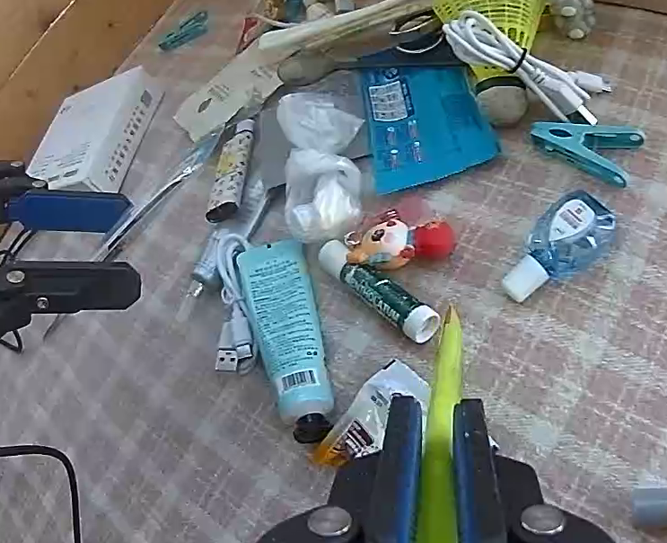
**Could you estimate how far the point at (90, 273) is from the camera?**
~18.7 centimeters

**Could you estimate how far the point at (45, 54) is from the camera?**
~48.7 centimeters

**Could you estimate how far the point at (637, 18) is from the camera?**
~26.4 centimeters

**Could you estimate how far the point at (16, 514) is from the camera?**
~32.3 centimeters

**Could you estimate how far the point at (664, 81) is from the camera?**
~23.7 centimeters

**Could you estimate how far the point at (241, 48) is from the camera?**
~42.4 centimeters

